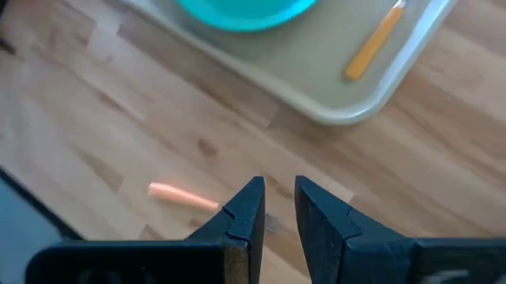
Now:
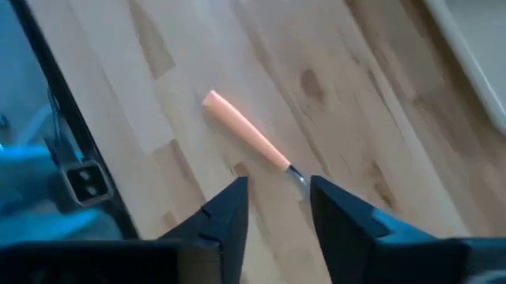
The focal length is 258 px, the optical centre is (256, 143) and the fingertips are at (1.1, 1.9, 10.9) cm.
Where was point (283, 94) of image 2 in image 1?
[193, 162]
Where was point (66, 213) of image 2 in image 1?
out of view
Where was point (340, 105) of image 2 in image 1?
[229, 150]
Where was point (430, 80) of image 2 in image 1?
[270, 109]
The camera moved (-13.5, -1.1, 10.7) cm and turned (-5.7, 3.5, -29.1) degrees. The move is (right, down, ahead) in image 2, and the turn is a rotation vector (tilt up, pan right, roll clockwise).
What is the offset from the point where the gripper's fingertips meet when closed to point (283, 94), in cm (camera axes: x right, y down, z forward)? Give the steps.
Match in image 1: (193, 162)
Lens distortion: small
With the camera's turn undone = (193, 162) rotated by (5.7, -3.5, 29.1) degrees = (182, 100)
Shift in x = 182 - 283 = -101 px
Pixels from centre = 182 - 256 = -74 px
Depth = (focal length · move right - pixels from centre · move ahead) / shift = (258 · (-13.5) - (-74) · 10.7) / (-101) = (-3483 - (-791.8)) / (-101) = -2691.2 / (-101) = 26.6 cm
Right of the camera = (x - centre x) · depth / focal length = (283 - 256) · 26.6 / 258 = 2.8 cm
Down from the camera = (y - centre y) · depth / focal length = (94 - 143) · 26.6 / 258 = -5.1 cm
From the fingertips = (right, down, depth) - fingertips = (2.8, -5.1, 26.6) - (1.1, 1.9, 10.9) = (1.7, -7.0, 15.7) cm
If I closed now, would that point be between the fingertips? no
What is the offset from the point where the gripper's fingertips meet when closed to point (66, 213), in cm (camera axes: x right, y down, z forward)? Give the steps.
Match in image 1: out of view, so can't triangulate
Estimated depth ≈ 25.8 cm
Right of the camera ≈ -19.3 cm
Down from the camera ≈ 7.1 cm
From the fingertips = (right, down, depth) - fingertips = (-19.3, 7.1, 25.8) - (1.1, 1.9, 10.9) = (-20.4, 5.2, 14.9) cm
If I closed now, would that point be between the fingertips? no
